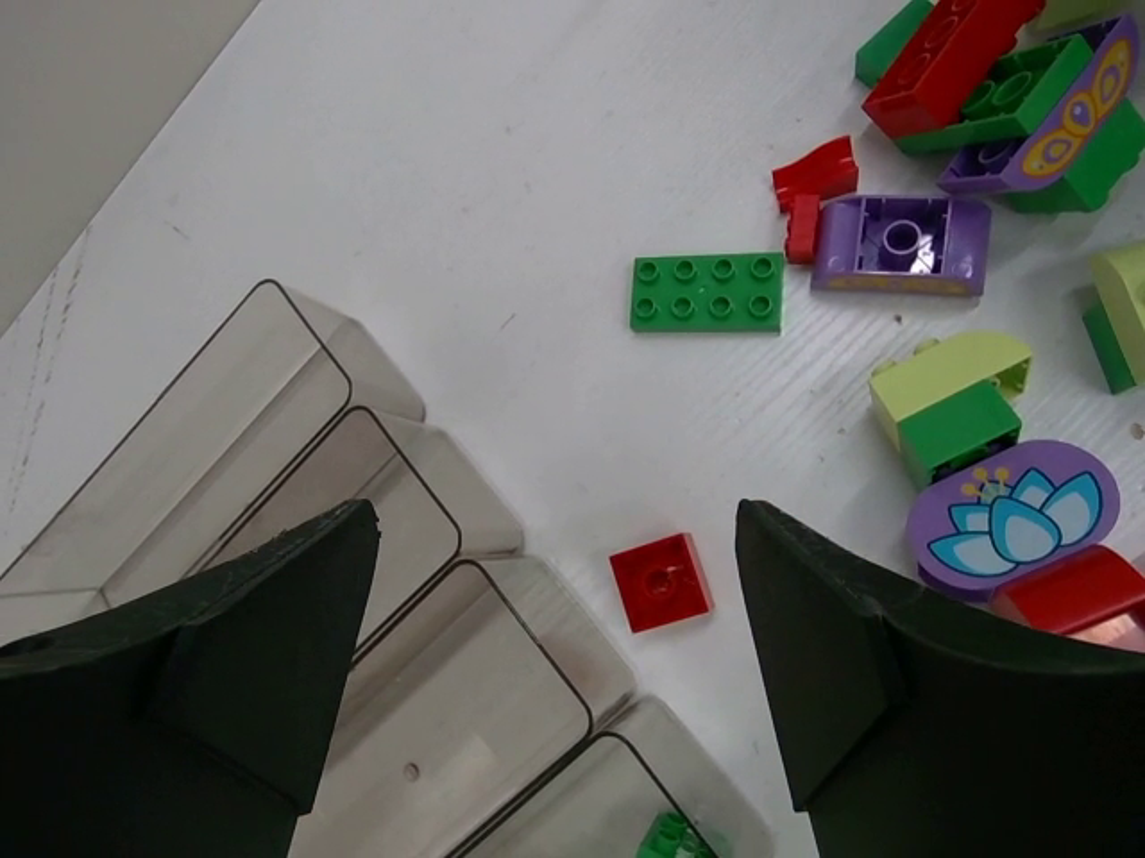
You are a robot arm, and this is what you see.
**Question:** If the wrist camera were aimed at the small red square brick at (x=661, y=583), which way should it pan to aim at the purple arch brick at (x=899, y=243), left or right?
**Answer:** right

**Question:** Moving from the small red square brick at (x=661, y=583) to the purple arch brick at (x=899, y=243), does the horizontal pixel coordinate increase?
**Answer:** yes

